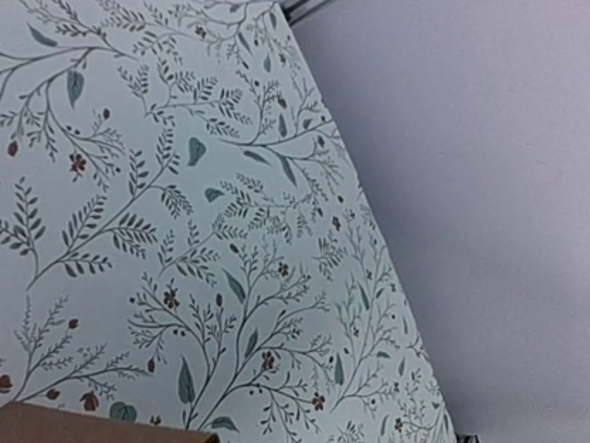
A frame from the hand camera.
What distance is the surface at [380, 296] from the camera at? 22.9in
What distance is the surface at [298, 321] from the camera at? 17.2in
camera-to-surface at [387, 36] minus camera-to-surface at [220, 183]? 8.7in
From the camera, how far is the surface at [124, 56]? 14.2in
camera to the surface at [358, 212] distance pls 23.8in
Say the depth of the surface at [375, 173]. 27.2in
